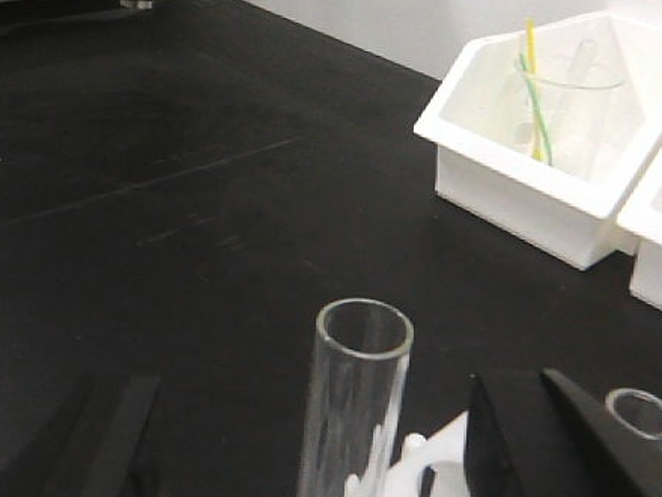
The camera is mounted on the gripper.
Pixel <503, 176> has a depth from the camera of 51 centimetres.
In the real scene, pixel <236, 377> and pixel <613, 127> are separated by 41 centimetres, point to point.
Measured in 3D, the distance from pixel <193, 350> to pixel <399, 128> is 38 centimetres.
Along the camera's viewing axis, pixel <399, 128> is 73 centimetres out.
The estimated distance from pixel <503, 176> to pixel <18, 387> is 33 centimetres.
Of pixel <264, 12> and pixel <18, 387>, the lower depth value goes to pixel <18, 387>.
